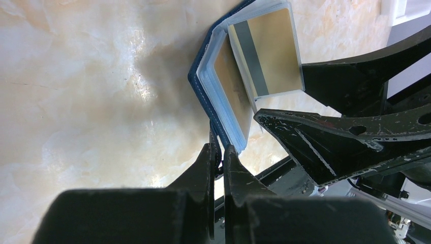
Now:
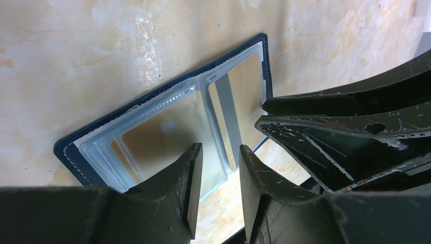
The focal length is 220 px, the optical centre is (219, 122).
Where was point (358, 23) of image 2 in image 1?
[335, 11]
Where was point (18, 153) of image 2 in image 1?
[110, 58]
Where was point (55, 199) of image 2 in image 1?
on the gripper
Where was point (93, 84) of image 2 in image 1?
[157, 18]
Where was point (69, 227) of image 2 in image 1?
on the gripper
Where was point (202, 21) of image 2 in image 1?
out of view
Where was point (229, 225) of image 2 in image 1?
hidden
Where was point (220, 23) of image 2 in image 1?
out of view
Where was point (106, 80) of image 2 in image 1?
[165, 17]
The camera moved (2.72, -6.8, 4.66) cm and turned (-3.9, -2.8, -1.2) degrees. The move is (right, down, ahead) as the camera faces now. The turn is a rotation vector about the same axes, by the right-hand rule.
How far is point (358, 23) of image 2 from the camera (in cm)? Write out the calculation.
Same point in image 1: (335, 11)
Lens distortion: small
Corrected for the turn = (335, 11) rotated by (3.9, 2.8, 1.2) degrees = (357, -9)
Shift in y = -9 − 23 = -32 px
Pixels from centre = -9 − 122 = -131 px
Depth = (focal length × move down − pixels from centre × move ahead) ÷ shift = (220 × (-6.8) − (-131) × 4.66) ÷ (-32) = (-1496 − (-610.46)) ÷ (-32) = -885.54 ÷ (-32) = 27.7 cm
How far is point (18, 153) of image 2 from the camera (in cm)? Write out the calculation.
Same point in image 1: (110, 58)
Lens distortion: small
Corrected for the turn = (110, 58) rotated by (3.9, 2.8, 1.2) degrees = (122, 41)
Shift in y = 41 − 153 = -112 px
Pixels from centre = 41 − 122 = -81 px
Depth = (focal length × move down − pixels from centre × move ahead) ÷ shift = (220 × (-6.8) − (-81) × 4.66) ÷ (-112) = (-1496 − (-377.46)) ÷ (-112) = -1118.54 ÷ (-112) = 10.0 cm
